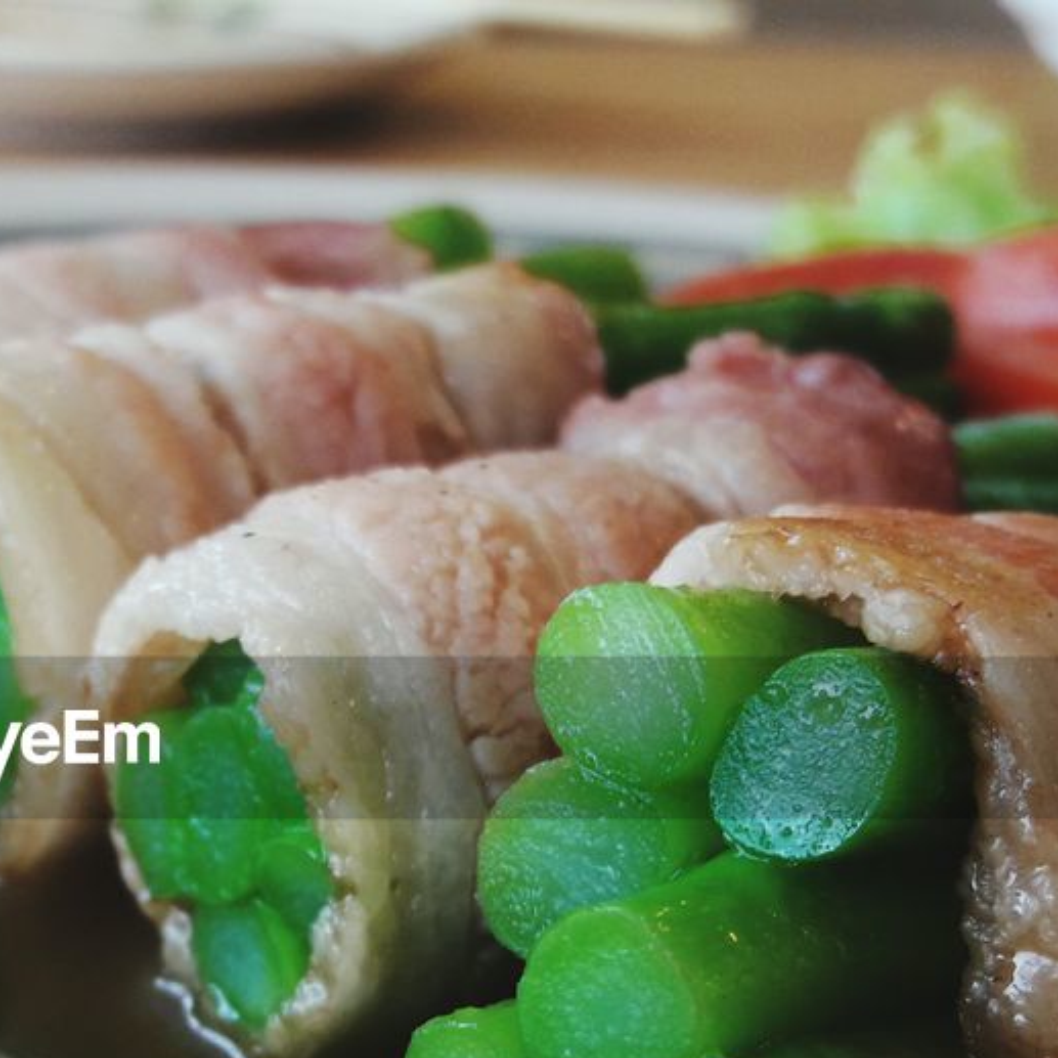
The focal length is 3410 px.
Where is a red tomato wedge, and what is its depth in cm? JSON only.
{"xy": [823, 277], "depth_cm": 28.6}
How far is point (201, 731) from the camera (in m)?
0.197
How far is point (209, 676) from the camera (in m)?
0.199
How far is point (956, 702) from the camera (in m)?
0.172
